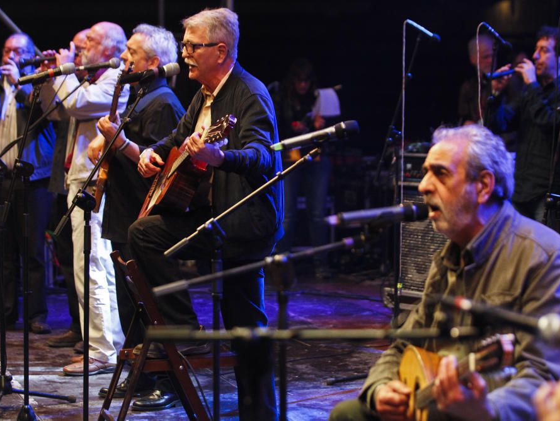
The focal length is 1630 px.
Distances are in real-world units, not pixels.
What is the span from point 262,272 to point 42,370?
118 inches

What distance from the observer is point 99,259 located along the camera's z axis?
980cm

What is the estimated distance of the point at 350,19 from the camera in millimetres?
21567

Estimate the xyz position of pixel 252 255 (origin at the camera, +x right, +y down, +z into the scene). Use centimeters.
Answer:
(-13, 20, 734)

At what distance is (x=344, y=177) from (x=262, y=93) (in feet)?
34.8

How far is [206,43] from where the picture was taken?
7553 millimetres

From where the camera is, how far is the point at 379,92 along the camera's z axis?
21.3m

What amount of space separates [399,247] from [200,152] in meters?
5.66

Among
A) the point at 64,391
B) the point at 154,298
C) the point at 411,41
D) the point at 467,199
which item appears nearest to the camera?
the point at 467,199

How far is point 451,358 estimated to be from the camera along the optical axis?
14.6ft

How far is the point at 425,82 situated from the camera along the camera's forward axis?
67.4 ft

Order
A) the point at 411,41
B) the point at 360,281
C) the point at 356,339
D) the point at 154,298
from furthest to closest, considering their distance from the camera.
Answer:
the point at 411,41
the point at 360,281
the point at 154,298
the point at 356,339

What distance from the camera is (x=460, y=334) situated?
3.81 m

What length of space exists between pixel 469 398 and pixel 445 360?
147mm

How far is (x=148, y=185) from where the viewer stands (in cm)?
911

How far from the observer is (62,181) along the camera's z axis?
10.6 meters

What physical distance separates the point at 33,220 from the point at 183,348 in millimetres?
5068

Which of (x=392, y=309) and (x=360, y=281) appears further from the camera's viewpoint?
(x=360, y=281)

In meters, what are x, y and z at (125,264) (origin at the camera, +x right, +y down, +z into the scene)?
(-0.68, 0.24, 7.18)

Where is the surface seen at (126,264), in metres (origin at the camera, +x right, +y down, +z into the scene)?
(-0.66, 0.23, 7.04)

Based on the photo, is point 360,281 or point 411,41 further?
point 411,41

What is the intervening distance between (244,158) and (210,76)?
994 mm

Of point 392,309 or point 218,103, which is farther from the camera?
point 392,309
